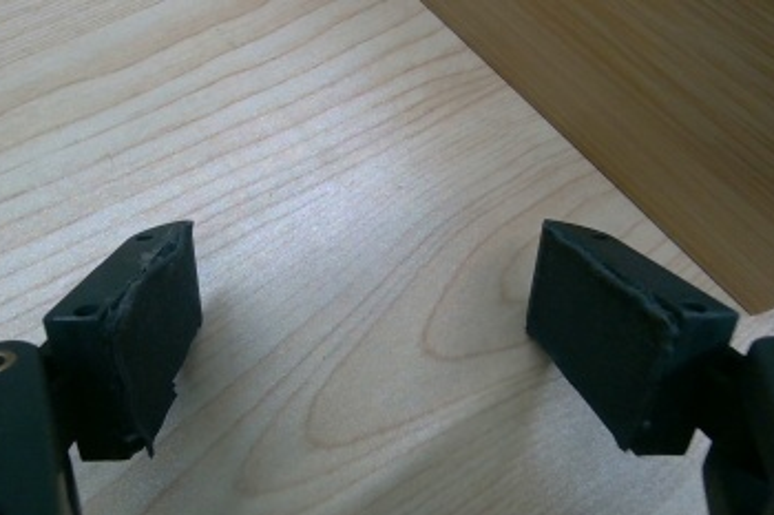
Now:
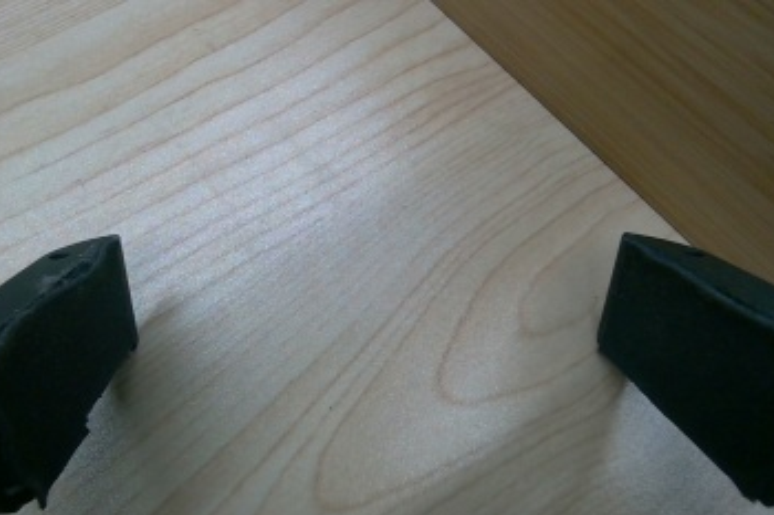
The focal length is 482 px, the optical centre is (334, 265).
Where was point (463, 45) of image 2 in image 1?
[459, 50]
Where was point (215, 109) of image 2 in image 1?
[233, 98]
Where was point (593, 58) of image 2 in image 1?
[572, 59]
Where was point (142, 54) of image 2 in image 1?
[170, 48]
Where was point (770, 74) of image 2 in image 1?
[716, 68]
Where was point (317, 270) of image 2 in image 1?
[318, 239]
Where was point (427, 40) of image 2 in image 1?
[427, 45]
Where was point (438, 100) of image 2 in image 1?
[435, 97]
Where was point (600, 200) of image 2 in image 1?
[578, 187]
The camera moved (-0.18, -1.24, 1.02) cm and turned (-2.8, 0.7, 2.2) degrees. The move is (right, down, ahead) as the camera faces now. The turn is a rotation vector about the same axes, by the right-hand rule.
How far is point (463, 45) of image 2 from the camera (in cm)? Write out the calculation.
Match in image 1: (459, 50)
Lens distortion: small
Corrected for the turn = (459, 50) rotated by (2.8, -0.7, -2.2) degrees = (447, 17)
Disparity in y = 17 - 45 = -28 px
Pixels from centre = 17 - 265 = -248 px
Depth = (focal length * move down - pixels from centre * move ahead) / disparity = (482 * (-1.24) - (-248) * 1.02) / (-28) = (-597.68 - (-252.96)) / (-28) = -344.72 / (-28) = 12.3 cm
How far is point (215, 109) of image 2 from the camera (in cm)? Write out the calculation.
Match in image 1: (233, 98)
Lens distortion: small
Corrected for the turn = (233, 98) rotated by (2.8, -0.7, -2.2) degrees = (218, 75)
Disparity in y = 75 - 109 = -34 px
Pixels from centre = 75 - 265 = -190 px
Depth = (focal length * move down - pixels from centre * move ahead) / disparity = (482 * (-1.24) - (-190) * 1.02) / (-34) = (-597.68 - (-193.8)) / (-34) = -403.88 / (-34) = 11.9 cm
